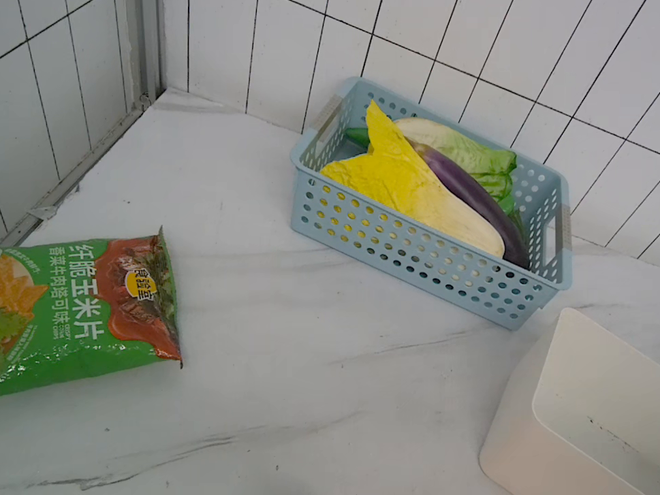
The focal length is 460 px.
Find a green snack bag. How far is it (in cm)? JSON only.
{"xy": [65, 311], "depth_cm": 31.2}
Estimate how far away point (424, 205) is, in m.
0.451
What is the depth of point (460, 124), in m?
0.589
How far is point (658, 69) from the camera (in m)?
0.528
